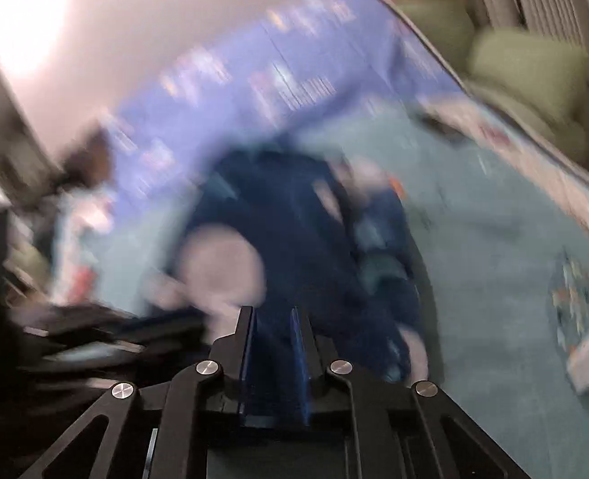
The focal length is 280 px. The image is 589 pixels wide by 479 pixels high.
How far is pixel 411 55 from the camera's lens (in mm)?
783

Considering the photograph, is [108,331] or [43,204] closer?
[108,331]

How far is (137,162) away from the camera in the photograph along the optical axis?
3.711 feet

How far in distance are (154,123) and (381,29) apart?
108.9cm

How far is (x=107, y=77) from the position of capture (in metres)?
1.108

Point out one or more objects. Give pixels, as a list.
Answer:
- garment (300,224)

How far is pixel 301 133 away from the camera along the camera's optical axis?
797mm

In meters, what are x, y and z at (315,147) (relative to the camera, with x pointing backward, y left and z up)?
(-0.561, -0.046, 0.191)

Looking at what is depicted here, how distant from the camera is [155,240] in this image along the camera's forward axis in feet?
1.699

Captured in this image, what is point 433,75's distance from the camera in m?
0.741

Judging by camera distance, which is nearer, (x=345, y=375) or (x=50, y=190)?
(x=345, y=375)

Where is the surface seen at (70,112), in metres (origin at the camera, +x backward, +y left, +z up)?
(-1.193, 1.393, 0.816)

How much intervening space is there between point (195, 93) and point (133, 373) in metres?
1.248

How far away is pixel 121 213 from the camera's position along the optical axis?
103.3 centimetres

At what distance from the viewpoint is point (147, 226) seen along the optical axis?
60.0 cm

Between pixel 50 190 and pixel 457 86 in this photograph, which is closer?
pixel 457 86

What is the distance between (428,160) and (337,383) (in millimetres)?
405

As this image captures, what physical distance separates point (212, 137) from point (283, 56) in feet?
1.458
